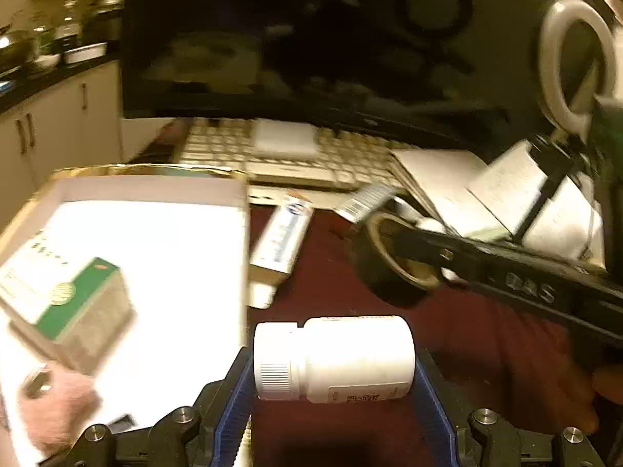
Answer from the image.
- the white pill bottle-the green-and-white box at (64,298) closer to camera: white pill bottle
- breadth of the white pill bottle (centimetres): 3.1
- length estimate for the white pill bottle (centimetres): 5.6
